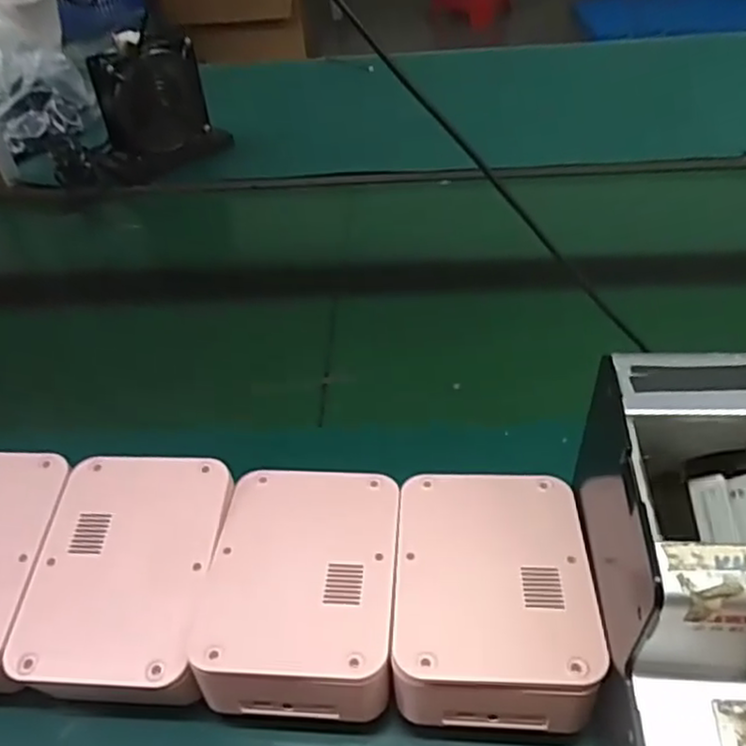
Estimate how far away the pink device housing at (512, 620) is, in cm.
36.8
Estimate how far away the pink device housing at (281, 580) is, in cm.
37.9
